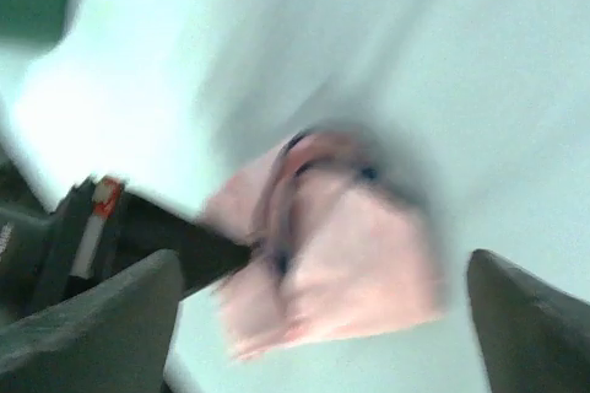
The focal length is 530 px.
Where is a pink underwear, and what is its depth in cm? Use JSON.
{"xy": [341, 253], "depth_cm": 27.9}
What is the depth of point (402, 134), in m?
0.266
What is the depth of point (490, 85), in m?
0.242
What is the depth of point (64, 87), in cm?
42.3
